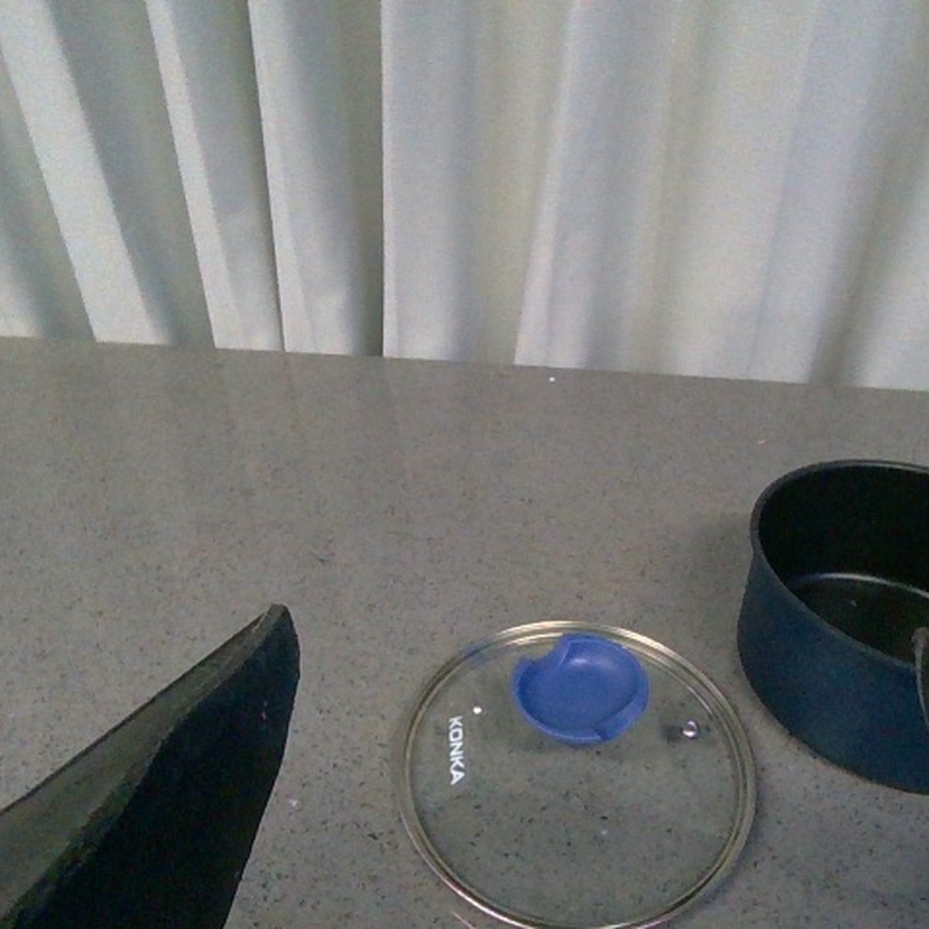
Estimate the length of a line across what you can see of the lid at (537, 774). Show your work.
Actual span ≈ 16.4 cm
Opposite edges: (395, 774), (753, 774)
Span in pixels = 753 − 395 = 358 px
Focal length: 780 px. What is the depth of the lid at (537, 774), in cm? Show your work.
Depth = focal length × actual span ÷ span in pixels = 780 × 16.4 ÷ 358 = 35.7 cm
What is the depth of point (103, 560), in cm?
48.8
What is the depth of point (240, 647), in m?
0.09
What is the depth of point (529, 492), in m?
0.56
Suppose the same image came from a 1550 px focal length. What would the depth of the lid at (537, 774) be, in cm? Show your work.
Depth = focal length × actual span ÷ span in pixels = 1550 × 16.4 ÷ 358 = 71.0 cm
